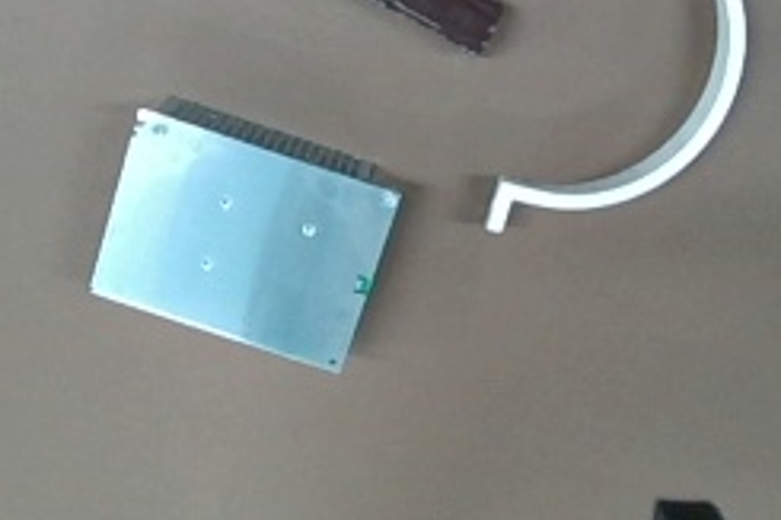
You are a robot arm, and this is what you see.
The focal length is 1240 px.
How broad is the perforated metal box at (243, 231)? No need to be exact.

13 centimetres

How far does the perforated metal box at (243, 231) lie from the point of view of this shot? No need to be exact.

59 centimetres

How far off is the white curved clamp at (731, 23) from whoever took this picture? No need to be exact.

57 centimetres

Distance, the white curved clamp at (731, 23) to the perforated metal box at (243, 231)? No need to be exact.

25 centimetres

